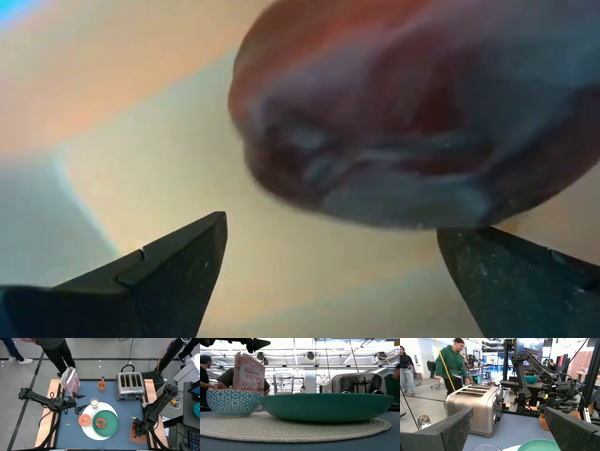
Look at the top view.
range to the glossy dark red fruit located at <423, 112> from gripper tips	5.6 cm
